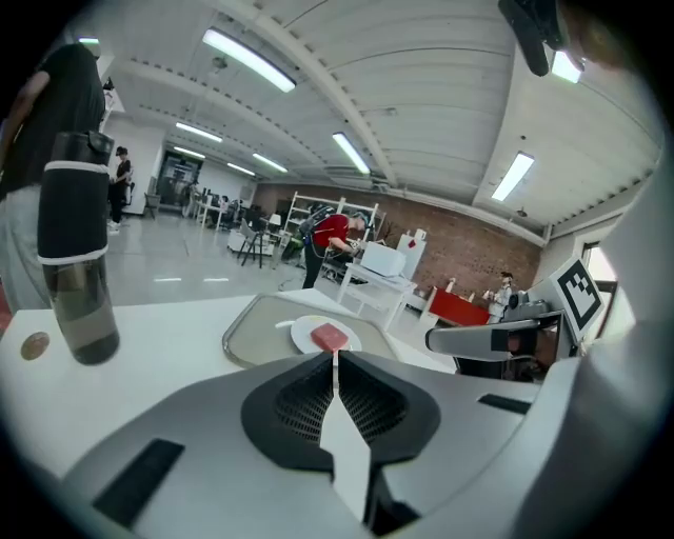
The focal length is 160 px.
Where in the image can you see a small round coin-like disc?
(35, 345)

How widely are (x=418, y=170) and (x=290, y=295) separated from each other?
360.1 centimetres

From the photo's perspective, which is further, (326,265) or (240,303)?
(326,265)

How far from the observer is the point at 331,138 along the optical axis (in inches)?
107.27

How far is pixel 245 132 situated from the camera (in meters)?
2.927

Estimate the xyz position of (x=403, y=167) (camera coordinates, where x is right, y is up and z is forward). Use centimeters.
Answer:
(145.4, 217.8, 287.7)

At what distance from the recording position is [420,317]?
3005mm

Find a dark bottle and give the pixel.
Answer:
(75, 253)

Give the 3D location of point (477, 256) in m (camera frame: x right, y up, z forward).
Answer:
(3.087, 0.311, 2.772)

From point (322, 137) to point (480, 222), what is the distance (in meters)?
3.876

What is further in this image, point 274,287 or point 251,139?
point 251,139

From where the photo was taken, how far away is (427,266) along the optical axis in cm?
335.2

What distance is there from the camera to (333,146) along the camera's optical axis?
3.053 metres

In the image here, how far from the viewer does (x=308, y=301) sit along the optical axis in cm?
48.6

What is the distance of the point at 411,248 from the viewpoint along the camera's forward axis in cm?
305.9

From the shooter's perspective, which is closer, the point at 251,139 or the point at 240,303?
the point at 240,303

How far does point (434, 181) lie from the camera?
2.838 m

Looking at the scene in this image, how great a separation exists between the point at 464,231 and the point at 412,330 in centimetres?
250.8

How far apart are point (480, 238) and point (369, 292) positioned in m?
3.212

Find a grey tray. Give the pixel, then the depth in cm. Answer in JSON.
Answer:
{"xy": [253, 327], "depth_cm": 27.8}

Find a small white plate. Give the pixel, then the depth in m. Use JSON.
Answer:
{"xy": [302, 337], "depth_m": 0.298}
